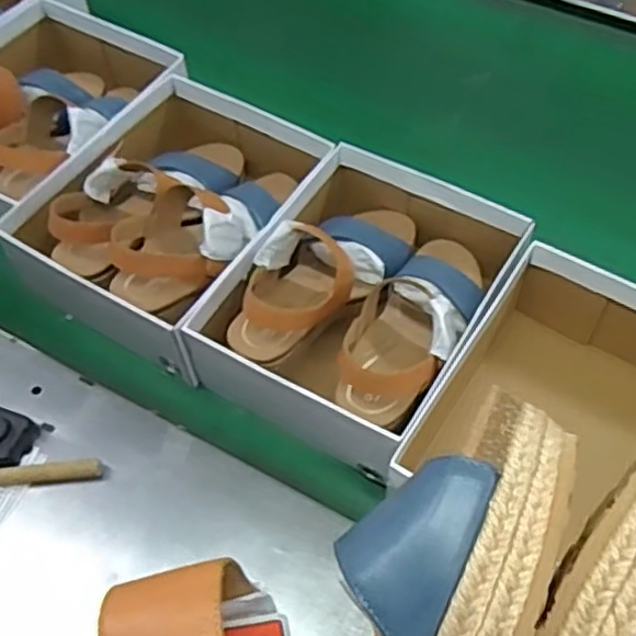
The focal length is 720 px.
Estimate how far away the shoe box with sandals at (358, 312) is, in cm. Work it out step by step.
Endpoints: (423, 173), (273, 424)
Real size ≈ 27.6 cm
Size in the image = sqrt((423 - 273)^2 + (424 - 173)^2) = 292 px
Depth = focal length * real size / size in the image = 720 * 27.6 / 292 = 68.1 cm
